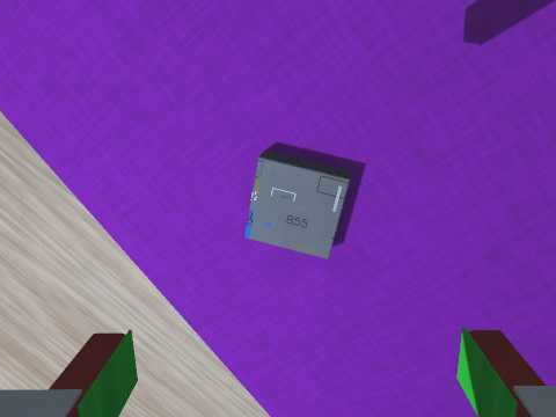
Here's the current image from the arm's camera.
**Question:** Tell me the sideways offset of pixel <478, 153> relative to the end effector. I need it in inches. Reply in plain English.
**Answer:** Centering the tool tip on pixel <478, 153> calls for a sideways translation of 5.4 inches to the right.

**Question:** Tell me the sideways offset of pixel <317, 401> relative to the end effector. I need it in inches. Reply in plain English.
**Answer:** Centering the tool tip on pixel <317, 401> calls for a sideways translation of 0.9 inches to the right.

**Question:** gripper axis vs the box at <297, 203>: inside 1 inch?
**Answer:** Yes.

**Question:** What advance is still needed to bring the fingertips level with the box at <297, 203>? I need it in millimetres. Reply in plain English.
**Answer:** Measured along the approach axis, the fingertips are short of the box at <297, 203> by 214 millimetres.

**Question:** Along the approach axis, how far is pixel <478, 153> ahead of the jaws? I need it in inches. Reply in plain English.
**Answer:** The fingertips would draw level with pixel <478, 153> after a forward move of 8.4 inches.

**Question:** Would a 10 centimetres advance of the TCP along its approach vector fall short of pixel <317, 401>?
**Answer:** Yes.

